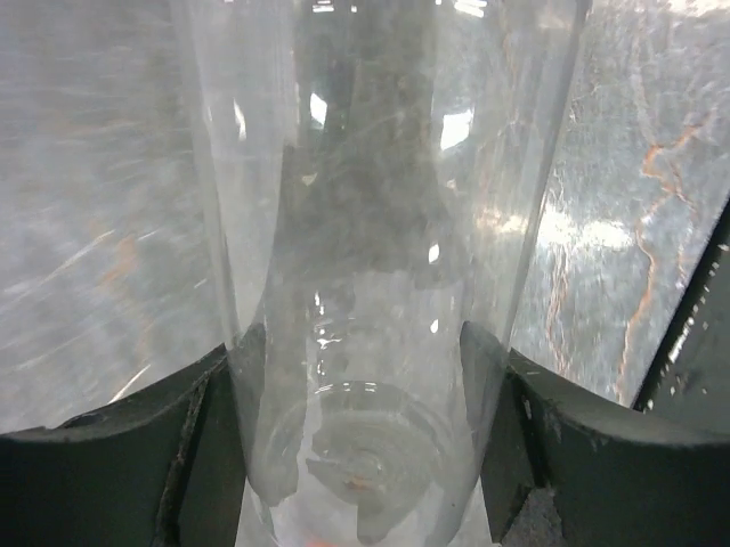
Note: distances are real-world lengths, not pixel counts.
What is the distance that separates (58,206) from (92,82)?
0.073m

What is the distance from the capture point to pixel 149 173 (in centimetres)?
22.8

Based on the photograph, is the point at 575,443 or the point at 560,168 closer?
the point at 575,443

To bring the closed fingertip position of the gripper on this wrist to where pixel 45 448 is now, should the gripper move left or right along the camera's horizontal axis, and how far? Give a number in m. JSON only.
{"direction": "left", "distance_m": 0.032}

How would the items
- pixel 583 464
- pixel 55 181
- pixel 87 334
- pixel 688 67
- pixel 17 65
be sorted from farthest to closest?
pixel 87 334 > pixel 55 181 > pixel 17 65 > pixel 688 67 > pixel 583 464

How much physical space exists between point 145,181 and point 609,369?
0.269 meters

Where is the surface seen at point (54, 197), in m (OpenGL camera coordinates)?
(-0.172, 0.042, -0.240)

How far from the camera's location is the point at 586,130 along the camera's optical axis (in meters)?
0.196

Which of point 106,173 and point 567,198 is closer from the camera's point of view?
point 567,198

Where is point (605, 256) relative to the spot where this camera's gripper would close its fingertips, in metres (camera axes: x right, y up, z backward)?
(0.117, 0.028, -0.070)

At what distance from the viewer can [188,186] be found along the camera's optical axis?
0.229 meters

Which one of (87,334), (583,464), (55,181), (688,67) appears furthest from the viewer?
(87,334)

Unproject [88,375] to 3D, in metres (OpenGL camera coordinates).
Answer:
(-0.186, -0.066, -0.291)

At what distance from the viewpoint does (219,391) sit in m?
0.100

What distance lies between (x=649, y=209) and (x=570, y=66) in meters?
0.076

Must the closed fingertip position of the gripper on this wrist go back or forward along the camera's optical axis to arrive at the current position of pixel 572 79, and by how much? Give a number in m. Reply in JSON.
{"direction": "forward", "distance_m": 0.039}

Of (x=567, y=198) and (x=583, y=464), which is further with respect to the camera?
(x=567, y=198)

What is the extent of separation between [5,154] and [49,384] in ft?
0.506

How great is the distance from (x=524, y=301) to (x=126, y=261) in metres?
0.220

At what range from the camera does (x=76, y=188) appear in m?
0.236

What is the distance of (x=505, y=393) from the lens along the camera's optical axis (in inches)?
3.93

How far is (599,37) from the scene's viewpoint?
182 mm

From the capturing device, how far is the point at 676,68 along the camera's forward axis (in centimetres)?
18.3

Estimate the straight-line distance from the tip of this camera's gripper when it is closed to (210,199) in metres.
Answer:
0.128

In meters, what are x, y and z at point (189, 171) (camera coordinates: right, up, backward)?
(-0.092, 0.053, -0.225)

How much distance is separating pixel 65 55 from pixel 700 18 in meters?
0.276

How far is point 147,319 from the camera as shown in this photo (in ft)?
0.874
